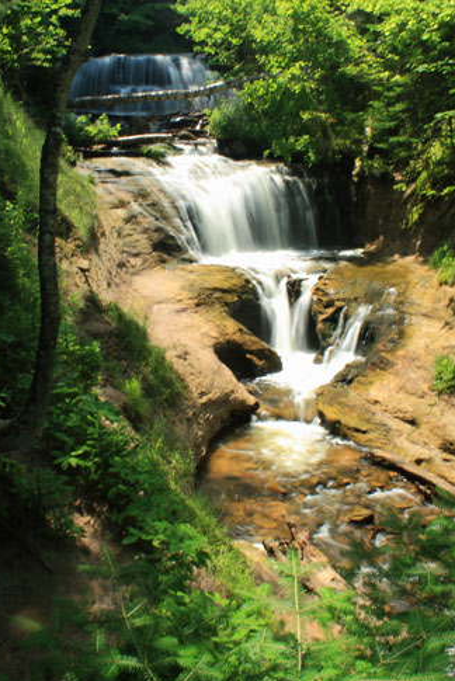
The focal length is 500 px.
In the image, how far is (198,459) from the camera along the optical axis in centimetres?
667

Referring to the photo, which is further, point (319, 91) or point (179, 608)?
point (319, 91)

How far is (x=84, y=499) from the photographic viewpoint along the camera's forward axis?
12.3ft

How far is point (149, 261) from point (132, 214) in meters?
1.61

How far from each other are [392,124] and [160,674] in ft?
37.0

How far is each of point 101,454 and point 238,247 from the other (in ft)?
33.5

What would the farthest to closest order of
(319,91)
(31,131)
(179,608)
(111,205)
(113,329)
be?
(319,91), (111,205), (31,131), (113,329), (179,608)

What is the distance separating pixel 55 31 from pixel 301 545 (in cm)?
1052

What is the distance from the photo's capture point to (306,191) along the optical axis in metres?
14.5

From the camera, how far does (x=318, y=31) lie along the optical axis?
12713 mm

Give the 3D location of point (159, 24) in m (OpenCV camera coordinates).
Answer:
(-4.35, -20.16, 30.68)

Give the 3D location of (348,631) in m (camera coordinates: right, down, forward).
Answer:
(0.52, 1.23, 2.22)

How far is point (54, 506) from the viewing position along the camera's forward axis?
3.27 metres

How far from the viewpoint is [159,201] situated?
40.2 ft

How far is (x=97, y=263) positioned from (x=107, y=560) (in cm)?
619

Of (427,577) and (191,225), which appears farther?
(191,225)

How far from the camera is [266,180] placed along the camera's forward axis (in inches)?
563

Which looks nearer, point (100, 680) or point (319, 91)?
point (100, 680)

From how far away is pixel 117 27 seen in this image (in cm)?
2899

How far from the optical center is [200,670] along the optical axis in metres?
1.69

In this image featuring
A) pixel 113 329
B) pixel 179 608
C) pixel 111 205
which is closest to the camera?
pixel 179 608

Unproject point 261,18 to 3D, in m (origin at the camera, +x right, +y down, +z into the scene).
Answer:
(1.08, -10.10, 15.12)

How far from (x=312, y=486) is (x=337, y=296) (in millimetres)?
4345
